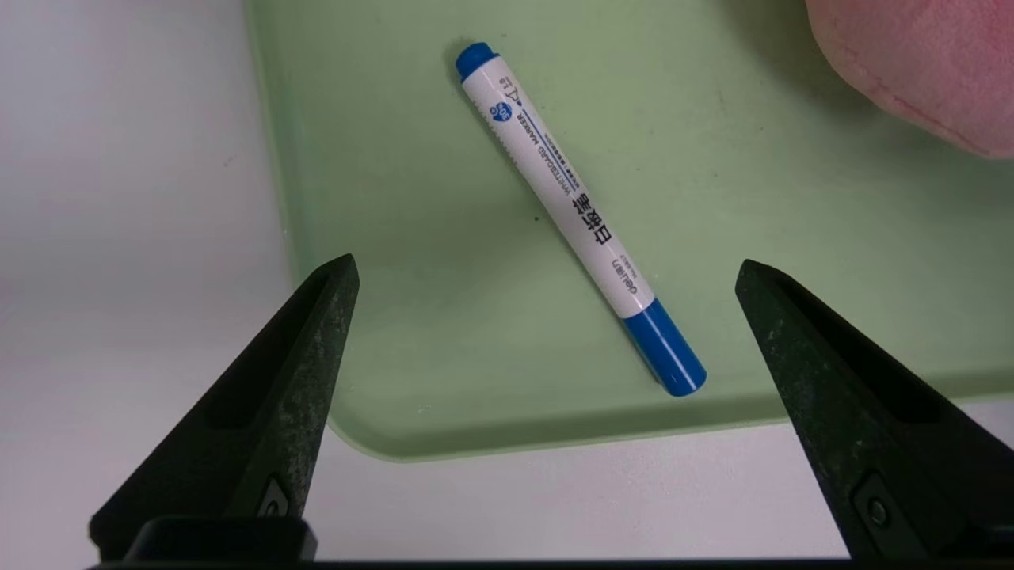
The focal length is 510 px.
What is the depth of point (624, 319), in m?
0.187
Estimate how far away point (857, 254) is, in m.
0.199
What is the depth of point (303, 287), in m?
0.105
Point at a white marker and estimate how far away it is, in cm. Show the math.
Position in the image: (567, 209)
Edges: (466, 48), (695, 392)
Size in the image = √((695 - 466)² + (392 - 48)²) = 413 px
True size ≈ 14.6 cm
Distance = focal length · true size / size in the image = 510 · 14.6 / 413 = 18.0 cm
